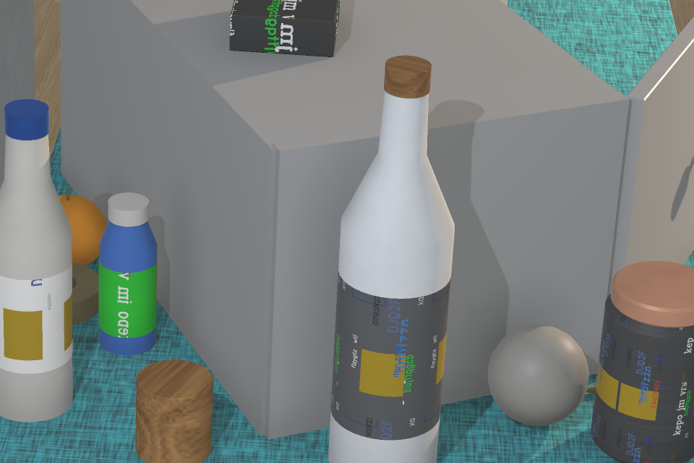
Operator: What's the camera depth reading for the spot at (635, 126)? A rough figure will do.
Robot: 1.7 meters.
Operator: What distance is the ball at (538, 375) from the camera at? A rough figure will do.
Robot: 1.7 meters.
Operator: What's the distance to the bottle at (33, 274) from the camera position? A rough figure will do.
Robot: 1.6 meters.
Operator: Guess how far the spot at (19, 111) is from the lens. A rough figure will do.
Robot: 1.6 meters.
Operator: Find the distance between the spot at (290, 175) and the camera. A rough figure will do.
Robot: 1.6 meters.
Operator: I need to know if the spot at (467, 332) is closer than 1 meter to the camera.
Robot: No.
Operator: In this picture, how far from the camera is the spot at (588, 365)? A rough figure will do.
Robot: 1.8 meters.
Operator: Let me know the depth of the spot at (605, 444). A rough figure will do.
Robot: 1.7 meters.
